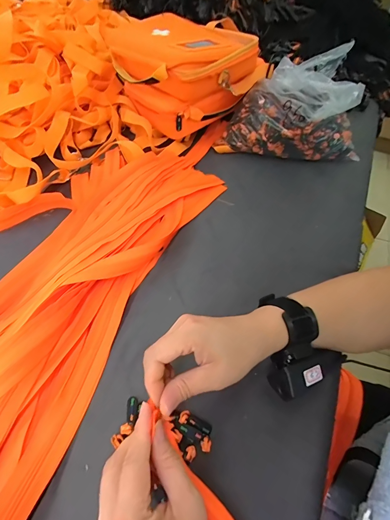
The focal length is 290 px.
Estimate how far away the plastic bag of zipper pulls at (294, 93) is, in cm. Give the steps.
Edges: (230, 150), (353, 41)
Actual size ≈ 30.1 cm
Apparent size = √((353 - 230)² + (150 - 41)²) = 164 px
Distance = focal length × actual size / apparent size = 290 × 30.1 / 164 = 53.2 cm
